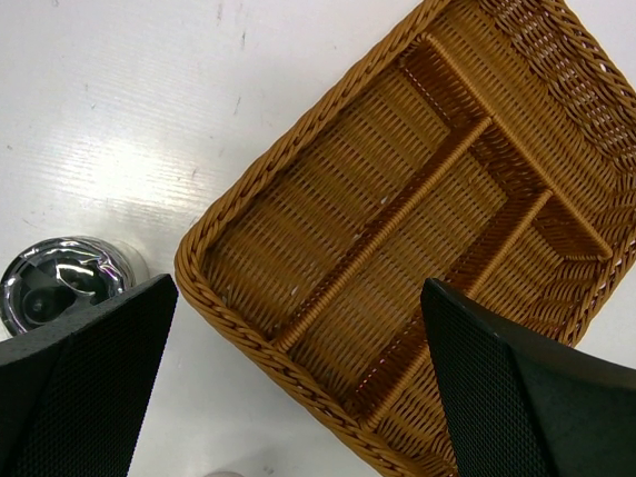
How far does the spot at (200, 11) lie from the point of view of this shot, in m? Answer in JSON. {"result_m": 0.342}
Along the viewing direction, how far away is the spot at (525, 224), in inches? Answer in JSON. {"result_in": 13.9}
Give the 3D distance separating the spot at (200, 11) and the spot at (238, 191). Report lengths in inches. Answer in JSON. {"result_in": 6.5}
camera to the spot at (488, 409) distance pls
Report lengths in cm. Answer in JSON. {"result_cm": 9.3}
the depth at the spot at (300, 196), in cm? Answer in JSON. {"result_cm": 35.6}
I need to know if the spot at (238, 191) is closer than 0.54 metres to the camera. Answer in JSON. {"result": true}
